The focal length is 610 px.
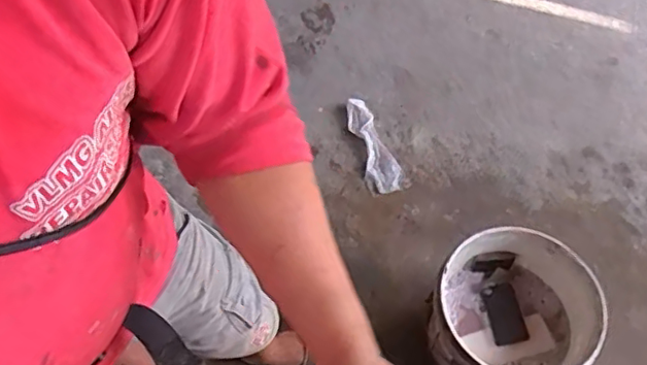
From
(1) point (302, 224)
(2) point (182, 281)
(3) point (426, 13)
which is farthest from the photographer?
(3) point (426, 13)

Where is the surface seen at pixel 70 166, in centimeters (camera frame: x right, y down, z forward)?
(-12.3, -0.8, 29.7)

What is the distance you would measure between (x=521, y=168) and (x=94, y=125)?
1.46 meters

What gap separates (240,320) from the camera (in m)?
0.85

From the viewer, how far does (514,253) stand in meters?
1.26

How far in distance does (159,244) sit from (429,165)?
1.09 meters

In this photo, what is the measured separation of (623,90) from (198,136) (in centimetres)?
161.5

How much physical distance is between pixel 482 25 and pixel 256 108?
1.59 metres

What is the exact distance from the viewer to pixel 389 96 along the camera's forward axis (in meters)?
1.72

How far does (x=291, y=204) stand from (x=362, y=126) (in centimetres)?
122.1

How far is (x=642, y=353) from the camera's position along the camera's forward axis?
1377 mm

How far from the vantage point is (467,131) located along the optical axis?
1.67 m

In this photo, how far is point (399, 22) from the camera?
1.84 metres

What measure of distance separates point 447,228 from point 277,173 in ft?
3.73

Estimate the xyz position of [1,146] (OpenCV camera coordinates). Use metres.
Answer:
(-0.132, -0.015, 0.250)

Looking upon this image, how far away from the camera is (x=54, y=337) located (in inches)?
15.86

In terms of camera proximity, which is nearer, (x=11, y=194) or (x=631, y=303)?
(x=11, y=194)

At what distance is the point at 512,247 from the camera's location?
125.3 centimetres

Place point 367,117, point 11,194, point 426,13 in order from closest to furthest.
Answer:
1. point 11,194
2. point 367,117
3. point 426,13

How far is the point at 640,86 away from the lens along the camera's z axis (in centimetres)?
172.3

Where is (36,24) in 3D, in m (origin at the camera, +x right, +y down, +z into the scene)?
(-0.110, -0.061, 0.234)

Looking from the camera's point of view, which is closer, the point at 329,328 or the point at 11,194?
the point at 11,194

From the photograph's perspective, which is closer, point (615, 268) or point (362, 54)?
point (615, 268)
